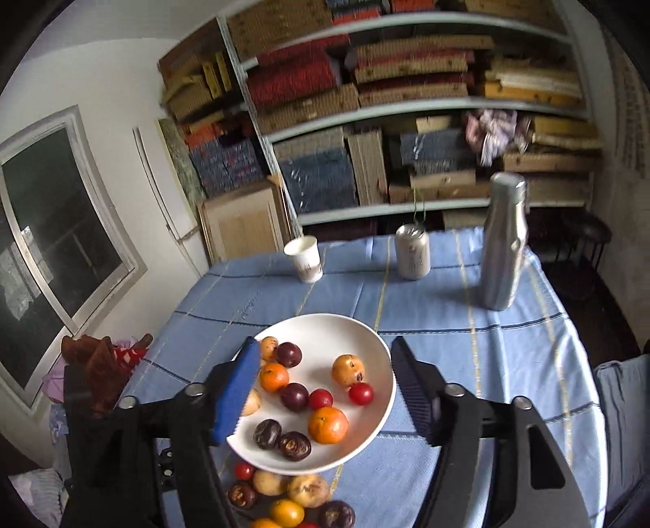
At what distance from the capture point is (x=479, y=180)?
1.042 metres

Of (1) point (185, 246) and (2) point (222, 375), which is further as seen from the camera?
(1) point (185, 246)

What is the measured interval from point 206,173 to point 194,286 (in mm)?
1158

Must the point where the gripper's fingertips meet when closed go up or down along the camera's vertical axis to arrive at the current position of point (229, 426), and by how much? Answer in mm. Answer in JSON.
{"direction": "down", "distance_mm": 18}

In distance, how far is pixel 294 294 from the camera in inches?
20.90

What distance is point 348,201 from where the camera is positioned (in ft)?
4.412

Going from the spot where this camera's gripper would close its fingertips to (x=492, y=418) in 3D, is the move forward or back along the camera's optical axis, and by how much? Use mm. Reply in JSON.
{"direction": "back", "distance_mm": 67}

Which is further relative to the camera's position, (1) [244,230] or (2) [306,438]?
(1) [244,230]

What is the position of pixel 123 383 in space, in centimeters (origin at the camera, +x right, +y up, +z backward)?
(-71.4, -37.3, -60.1)

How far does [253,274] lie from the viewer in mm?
648

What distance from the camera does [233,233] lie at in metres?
1.456

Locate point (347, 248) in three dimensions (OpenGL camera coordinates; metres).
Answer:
(0.051, 0.068, -0.600)

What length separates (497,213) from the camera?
274 mm

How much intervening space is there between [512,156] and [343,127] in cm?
84.9

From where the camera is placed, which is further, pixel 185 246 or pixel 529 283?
pixel 185 246

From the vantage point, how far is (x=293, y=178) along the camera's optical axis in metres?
1.323

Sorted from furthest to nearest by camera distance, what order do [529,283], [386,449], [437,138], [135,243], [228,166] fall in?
[228,166] → [135,243] → [437,138] → [529,283] → [386,449]

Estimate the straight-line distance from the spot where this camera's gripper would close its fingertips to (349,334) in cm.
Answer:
25.2

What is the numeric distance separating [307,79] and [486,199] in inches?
41.65

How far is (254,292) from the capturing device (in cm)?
57.8

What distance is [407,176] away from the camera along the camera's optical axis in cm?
121.4

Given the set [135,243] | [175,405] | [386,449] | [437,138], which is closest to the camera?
[175,405]

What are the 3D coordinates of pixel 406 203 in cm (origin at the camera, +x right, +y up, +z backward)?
(41.8, 38.4, -122.5)

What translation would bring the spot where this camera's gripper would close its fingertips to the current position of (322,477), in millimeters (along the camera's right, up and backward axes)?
(-6, -183, -80)

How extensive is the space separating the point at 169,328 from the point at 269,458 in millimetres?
448

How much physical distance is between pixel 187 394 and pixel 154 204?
62.94 inches

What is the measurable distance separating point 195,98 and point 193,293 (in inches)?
51.75
